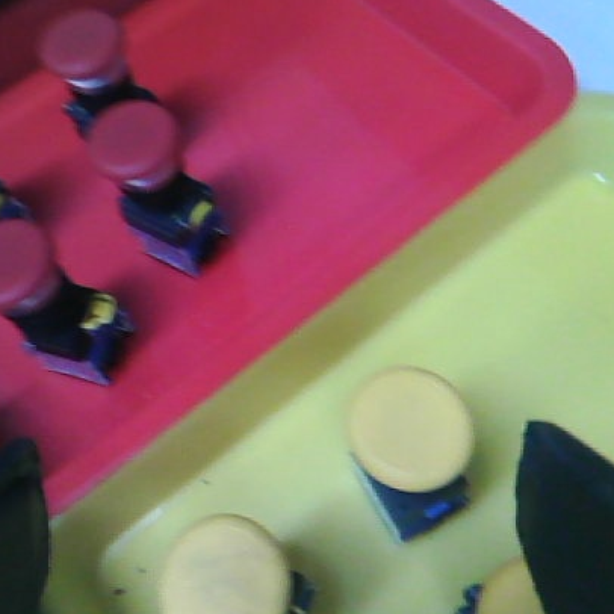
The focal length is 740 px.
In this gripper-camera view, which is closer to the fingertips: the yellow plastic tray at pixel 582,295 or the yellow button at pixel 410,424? yellow button
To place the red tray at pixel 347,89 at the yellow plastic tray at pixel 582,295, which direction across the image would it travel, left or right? right
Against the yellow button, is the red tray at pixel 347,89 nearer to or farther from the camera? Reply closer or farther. farther
